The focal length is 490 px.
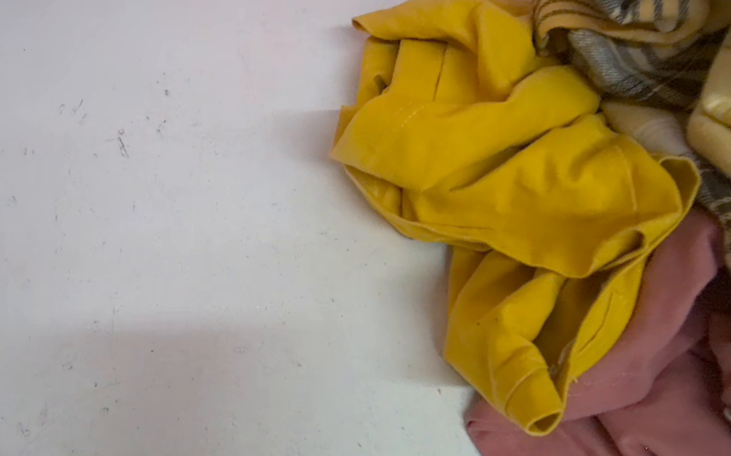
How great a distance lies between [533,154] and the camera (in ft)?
0.855

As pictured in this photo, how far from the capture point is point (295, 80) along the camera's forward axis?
1.171ft

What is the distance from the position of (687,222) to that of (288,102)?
0.222 metres

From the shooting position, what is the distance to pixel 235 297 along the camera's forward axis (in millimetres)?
252

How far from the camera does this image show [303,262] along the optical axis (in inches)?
10.86

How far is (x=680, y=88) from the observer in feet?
0.909

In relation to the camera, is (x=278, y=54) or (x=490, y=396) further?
(x=278, y=54)

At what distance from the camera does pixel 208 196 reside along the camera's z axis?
0.284 meters

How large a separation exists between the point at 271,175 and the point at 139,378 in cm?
14.2

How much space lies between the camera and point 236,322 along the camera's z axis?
245 mm

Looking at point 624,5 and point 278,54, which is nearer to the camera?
point 624,5

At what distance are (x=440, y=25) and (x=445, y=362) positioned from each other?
0.592ft

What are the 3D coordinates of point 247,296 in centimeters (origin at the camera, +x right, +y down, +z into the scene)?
(-6.4, 3.4, 25.5)

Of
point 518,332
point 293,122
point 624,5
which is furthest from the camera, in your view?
point 293,122

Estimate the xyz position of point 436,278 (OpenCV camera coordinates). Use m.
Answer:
(0.036, 0.028, 0.293)

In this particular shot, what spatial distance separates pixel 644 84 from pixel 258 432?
0.777 feet

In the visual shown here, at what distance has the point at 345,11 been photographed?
0.412 meters

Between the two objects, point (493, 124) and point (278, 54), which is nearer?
point (493, 124)

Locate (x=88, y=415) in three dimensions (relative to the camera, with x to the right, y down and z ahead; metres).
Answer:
(-0.129, 0.082, 0.198)

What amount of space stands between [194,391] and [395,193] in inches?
5.99

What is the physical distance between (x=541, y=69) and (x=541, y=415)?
0.583ft

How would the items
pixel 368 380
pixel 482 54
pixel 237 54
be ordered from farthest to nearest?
pixel 237 54 > pixel 482 54 > pixel 368 380

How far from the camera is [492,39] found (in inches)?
11.62
